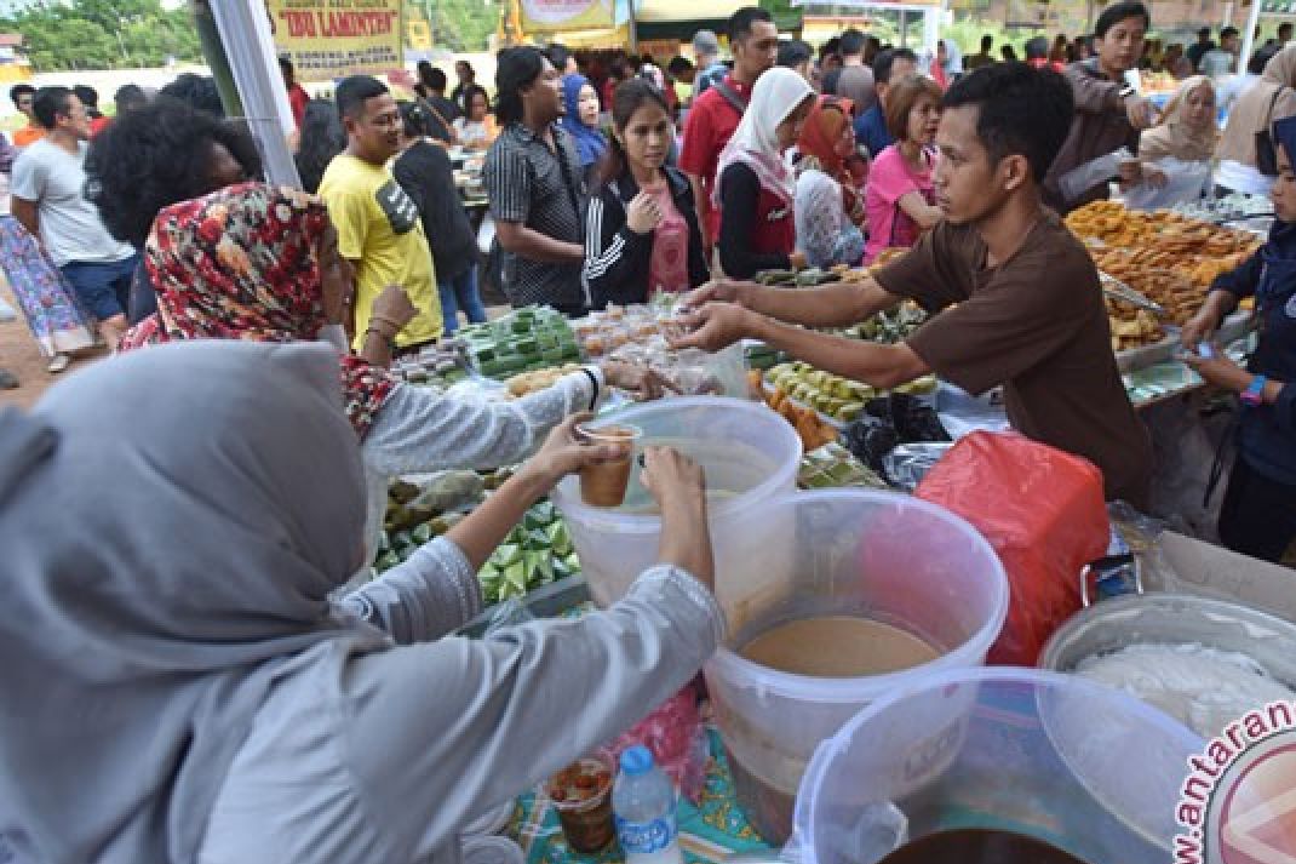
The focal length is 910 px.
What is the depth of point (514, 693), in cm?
78.4
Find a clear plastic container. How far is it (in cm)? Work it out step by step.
Location: (837, 582)
Endpoints: (727, 753), (936, 505)
Apparent size = √((936 − 727)² + (753 − 505)²) = 324 px
True size ≈ 40.8 cm
Depth = focal length × true size / apparent size = 910 × 40.8 / 324 = 114.6 cm
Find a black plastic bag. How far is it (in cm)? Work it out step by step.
Location: (892, 428)
Endpoints: (844, 445), (936, 412)
Apparent size = √((936 − 844)² + (445 − 412)²) = 98 px
True size ≈ 20.3 cm
Depth = focal length × true size / apparent size = 910 × 20.3 / 98 = 188.5 cm
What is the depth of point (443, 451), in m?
1.508
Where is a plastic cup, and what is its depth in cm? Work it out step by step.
Location: (586, 801)
Endpoints: (584, 853), (588, 755)
Apparent size = √((588 − 584)² + (853 − 755)²) = 98 px
True size ≈ 11.4 cm
Depth = focal length × true size / apparent size = 910 × 11.4 / 98 = 105.9 cm
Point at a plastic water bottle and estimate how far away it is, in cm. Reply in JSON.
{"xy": [648, 836], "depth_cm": 95.2}
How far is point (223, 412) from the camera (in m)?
0.721
